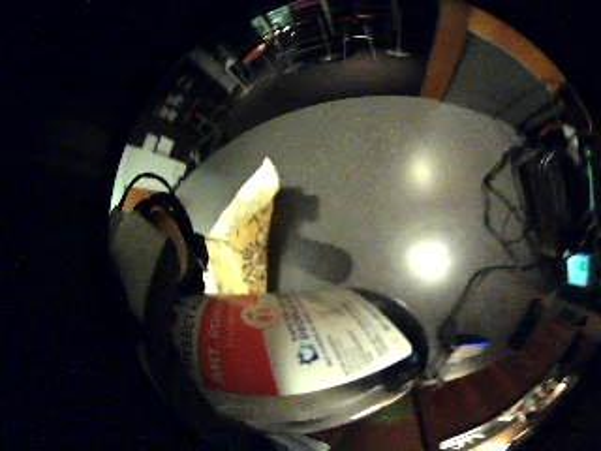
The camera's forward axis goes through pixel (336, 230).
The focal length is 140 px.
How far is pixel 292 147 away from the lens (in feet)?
0.814

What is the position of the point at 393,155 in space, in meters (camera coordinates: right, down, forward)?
(0.087, -0.114, 0.190)

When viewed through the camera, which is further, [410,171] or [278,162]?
[278,162]

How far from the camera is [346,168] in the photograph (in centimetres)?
21.0

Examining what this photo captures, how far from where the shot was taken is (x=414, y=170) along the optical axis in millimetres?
180

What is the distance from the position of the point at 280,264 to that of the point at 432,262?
0.777 feet

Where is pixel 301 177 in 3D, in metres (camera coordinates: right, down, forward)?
(-0.060, -0.091, 0.233)

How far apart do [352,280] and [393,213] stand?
112 mm

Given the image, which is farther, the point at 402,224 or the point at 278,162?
the point at 278,162

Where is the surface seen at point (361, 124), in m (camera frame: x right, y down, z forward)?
(0.044, -0.184, 0.208)

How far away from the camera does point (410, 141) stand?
18.3cm

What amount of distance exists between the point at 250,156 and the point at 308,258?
282 millimetres

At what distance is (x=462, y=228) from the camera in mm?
159

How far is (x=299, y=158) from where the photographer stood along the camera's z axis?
0.782 ft

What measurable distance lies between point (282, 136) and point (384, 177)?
235 millimetres

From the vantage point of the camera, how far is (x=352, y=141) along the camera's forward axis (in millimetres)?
211

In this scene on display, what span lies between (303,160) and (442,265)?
0.918 ft

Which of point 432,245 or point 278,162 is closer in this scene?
point 432,245

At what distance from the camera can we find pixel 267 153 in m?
0.267

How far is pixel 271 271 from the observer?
0.773ft

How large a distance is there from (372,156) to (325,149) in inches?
3.24
